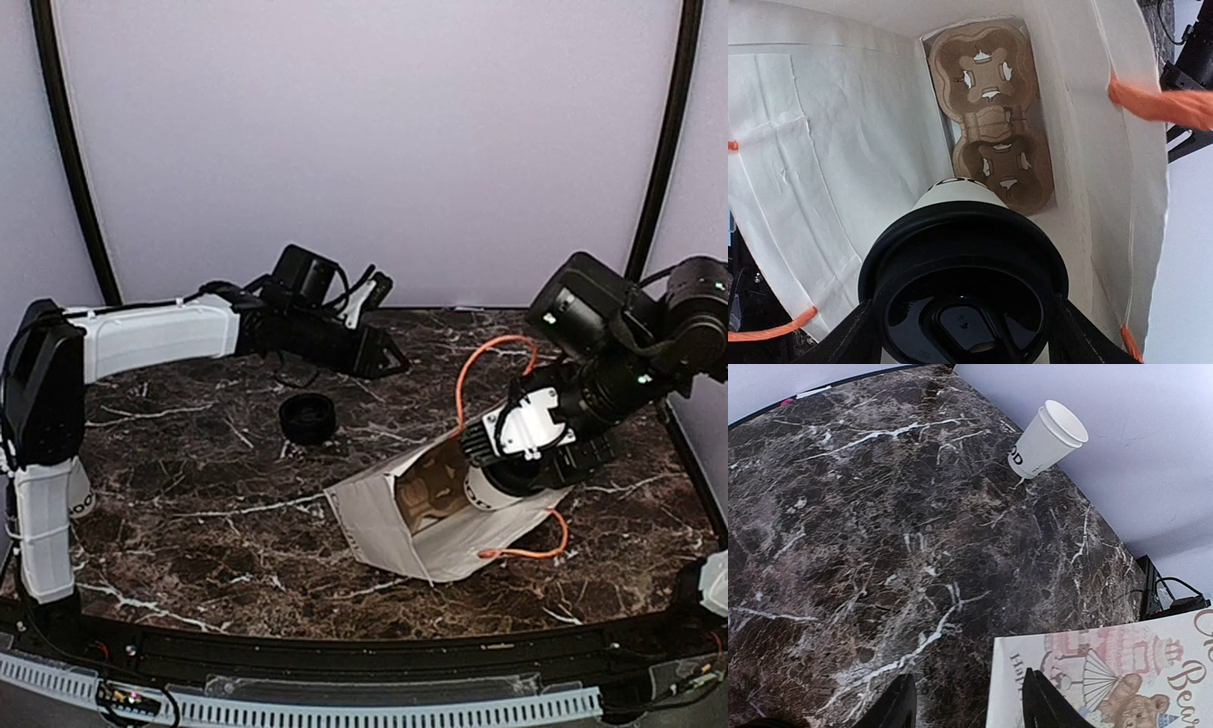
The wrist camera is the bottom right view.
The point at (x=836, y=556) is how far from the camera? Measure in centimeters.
24.2 centimeters

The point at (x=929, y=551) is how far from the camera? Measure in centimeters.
29.4 centimeters

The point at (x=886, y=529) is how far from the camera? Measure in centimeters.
28.0 centimeters

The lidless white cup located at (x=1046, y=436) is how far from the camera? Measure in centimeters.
34.8 centimeters

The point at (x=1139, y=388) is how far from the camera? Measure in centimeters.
37.2 centimeters

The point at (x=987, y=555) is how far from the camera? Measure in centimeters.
32.9 centimeters

